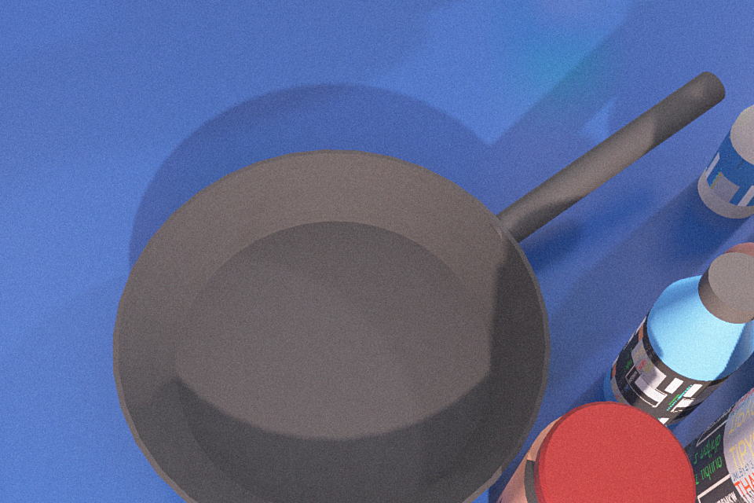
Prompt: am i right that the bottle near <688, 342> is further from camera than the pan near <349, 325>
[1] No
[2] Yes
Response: 1

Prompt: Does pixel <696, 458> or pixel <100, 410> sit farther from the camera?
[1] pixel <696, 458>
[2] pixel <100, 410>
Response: 2

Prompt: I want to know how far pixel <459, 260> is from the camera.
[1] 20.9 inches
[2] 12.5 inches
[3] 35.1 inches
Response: 1

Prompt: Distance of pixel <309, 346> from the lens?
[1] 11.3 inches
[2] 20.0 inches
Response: 2

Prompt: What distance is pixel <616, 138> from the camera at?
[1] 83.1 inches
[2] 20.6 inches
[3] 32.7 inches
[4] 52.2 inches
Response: 2

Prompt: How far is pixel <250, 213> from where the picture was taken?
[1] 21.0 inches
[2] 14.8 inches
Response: 1

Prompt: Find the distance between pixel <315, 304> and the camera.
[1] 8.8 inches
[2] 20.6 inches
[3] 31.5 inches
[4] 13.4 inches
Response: 2

